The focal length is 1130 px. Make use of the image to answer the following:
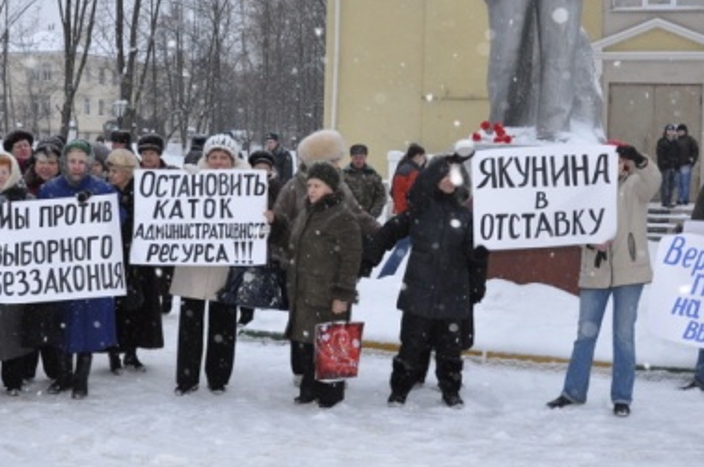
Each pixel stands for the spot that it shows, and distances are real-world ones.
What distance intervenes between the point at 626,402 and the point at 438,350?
1.30 meters

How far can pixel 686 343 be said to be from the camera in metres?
7.17

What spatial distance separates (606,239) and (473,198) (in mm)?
935

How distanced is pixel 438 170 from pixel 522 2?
397cm

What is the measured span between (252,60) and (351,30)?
3056cm

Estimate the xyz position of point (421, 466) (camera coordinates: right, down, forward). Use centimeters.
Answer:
(39, 130, 639)

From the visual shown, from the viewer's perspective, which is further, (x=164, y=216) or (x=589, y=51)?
(x=589, y=51)

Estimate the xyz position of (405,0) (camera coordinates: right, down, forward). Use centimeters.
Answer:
(124, -547, 2646)

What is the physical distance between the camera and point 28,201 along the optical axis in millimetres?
7743

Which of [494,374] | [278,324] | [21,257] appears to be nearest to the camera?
[21,257]

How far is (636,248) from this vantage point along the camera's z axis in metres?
7.82

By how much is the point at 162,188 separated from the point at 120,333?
131cm

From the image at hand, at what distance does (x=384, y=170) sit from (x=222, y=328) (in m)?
19.2

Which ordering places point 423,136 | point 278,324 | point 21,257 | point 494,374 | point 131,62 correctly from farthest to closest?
1. point 131,62
2. point 423,136
3. point 278,324
4. point 494,374
5. point 21,257

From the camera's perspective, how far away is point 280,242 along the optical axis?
824 cm

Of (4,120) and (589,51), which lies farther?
(4,120)

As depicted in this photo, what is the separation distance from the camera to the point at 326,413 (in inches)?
301

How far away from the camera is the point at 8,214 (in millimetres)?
7666

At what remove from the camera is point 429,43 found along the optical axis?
26.0m

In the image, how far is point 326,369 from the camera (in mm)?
7650

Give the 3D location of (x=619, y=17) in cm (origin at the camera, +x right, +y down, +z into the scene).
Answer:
(601, -487, 2563)

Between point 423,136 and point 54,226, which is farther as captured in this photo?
point 423,136

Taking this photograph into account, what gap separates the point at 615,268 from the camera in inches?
305
